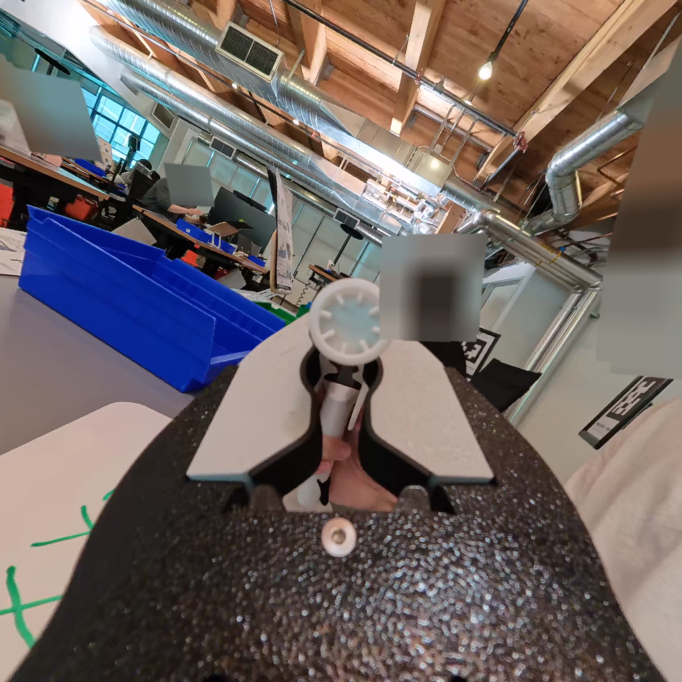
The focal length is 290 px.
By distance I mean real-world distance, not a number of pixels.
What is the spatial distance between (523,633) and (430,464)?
28 millimetres

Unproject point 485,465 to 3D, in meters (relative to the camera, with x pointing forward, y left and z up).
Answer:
(0.064, -0.033, -0.028)

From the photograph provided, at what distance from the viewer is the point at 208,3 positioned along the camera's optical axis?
10.677 feet

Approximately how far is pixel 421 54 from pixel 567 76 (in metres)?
1.165

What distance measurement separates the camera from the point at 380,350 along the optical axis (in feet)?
0.255

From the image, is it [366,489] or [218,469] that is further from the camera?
[366,489]

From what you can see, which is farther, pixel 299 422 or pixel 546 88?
pixel 546 88

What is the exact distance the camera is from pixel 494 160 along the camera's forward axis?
3214 millimetres

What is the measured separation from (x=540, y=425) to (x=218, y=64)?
556.7 cm

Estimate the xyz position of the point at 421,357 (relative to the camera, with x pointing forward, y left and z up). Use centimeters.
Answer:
(9.8, -2.7, -0.6)

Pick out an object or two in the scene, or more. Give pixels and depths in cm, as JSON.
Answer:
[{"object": "white marker barrel", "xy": [338, 409], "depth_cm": 22.7}]

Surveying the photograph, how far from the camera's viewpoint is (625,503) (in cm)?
26.2

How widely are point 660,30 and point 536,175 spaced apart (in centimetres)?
165.8

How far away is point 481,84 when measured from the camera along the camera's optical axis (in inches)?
113.35

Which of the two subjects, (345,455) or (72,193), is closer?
(345,455)

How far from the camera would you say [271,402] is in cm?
8.0

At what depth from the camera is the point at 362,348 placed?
0.076m

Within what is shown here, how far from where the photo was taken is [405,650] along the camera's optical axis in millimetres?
38
